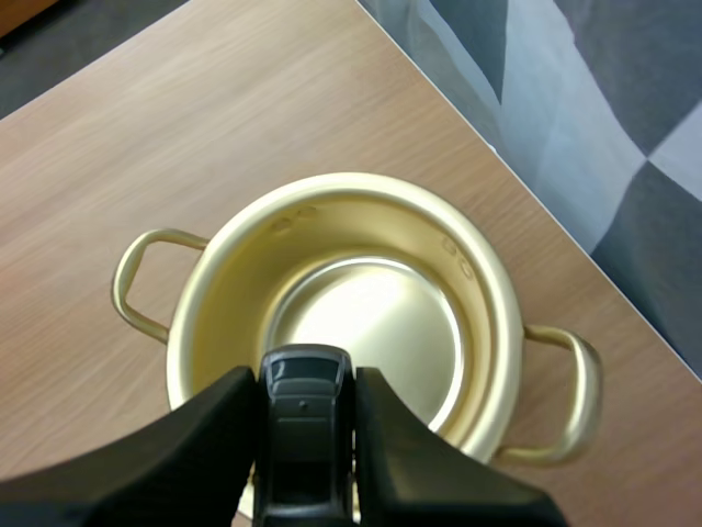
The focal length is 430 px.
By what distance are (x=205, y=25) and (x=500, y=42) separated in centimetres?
26.4

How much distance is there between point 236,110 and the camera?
347 millimetres

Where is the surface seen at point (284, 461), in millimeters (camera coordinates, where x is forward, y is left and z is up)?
(99, 16, -45)

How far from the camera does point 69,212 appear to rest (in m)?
0.35

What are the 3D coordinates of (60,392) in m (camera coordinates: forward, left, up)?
(0.297, 0.207, -0.088)

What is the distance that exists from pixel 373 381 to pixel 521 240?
0.611ft

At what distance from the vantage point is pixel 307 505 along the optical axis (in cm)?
9.5

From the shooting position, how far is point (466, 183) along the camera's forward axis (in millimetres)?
279

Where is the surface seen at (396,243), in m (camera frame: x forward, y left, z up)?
(0.249, -0.025, 0.014)

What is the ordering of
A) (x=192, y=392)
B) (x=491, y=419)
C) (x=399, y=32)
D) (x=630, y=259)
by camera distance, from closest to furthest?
(x=491, y=419) < (x=192, y=392) < (x=630, y=259) < (x=399, y=32)

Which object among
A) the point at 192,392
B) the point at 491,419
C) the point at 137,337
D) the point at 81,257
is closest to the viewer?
the point at 491,419

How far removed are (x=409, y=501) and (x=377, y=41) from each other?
35.4 cm

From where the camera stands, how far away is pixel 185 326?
0.710 ft

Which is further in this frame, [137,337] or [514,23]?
[137,337]

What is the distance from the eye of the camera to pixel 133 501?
5.3cm

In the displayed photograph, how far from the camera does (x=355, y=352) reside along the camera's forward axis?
0.26 metres

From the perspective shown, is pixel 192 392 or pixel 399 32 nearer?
pixel 192 392

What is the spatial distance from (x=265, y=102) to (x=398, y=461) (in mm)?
332

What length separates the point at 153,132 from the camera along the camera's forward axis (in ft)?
1.18

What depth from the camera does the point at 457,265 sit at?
20.5 centimetres

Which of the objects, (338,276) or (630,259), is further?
(338,276)

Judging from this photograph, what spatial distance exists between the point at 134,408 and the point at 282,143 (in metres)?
0.21

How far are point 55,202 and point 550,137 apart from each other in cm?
39.4
